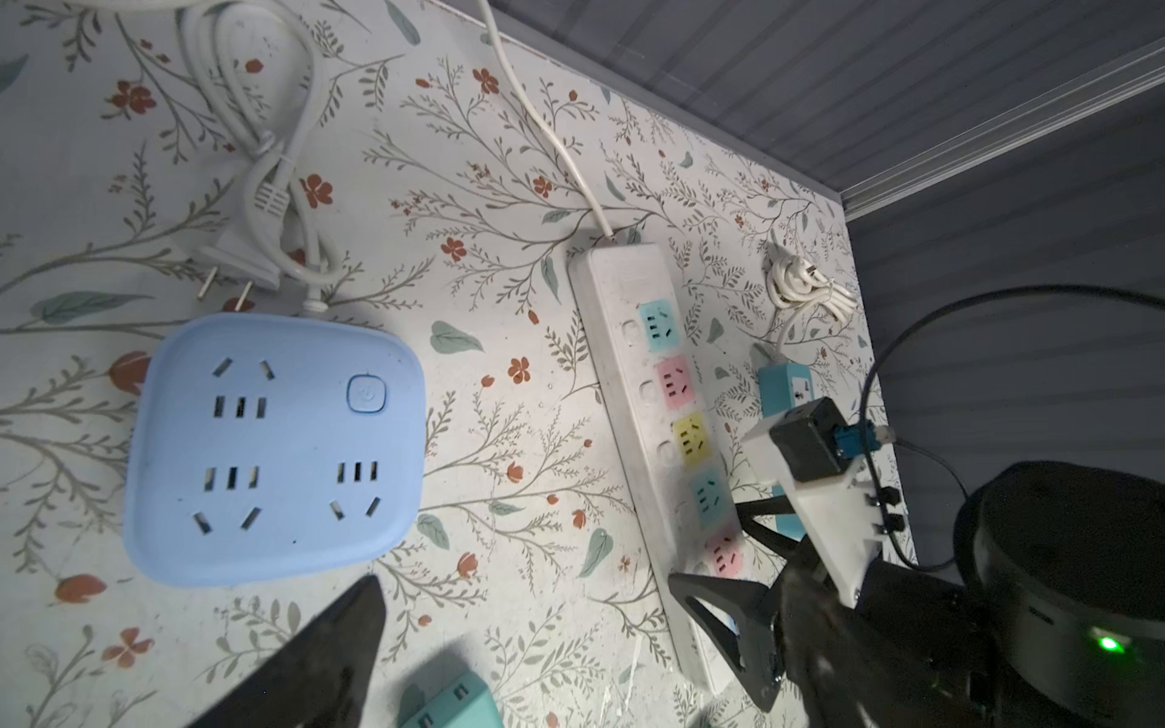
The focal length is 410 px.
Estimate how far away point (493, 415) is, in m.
0.251
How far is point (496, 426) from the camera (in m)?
0.251
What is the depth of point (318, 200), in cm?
21.5
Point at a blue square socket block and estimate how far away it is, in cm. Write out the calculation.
Location: (661, 327)
Opposite edges: (653, 301), (668, 349)
Apparent span = sqrt((668 - 653)**2 + (349 - 301)**2) = 50 px
True span ~ 3.6 cm
Depth = focal length * true span / apparent span = 410 * 3.6 / 50 = 29.5 cm
